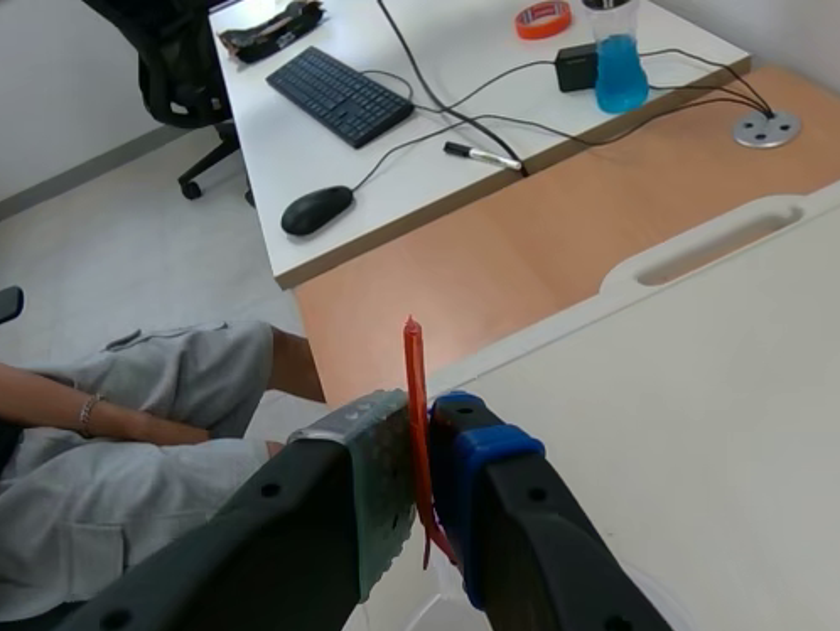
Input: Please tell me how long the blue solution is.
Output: About 3.6 inches.
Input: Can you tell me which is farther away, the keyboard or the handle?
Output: It's the keyboard.
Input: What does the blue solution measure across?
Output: It measures about 2.3 inches.
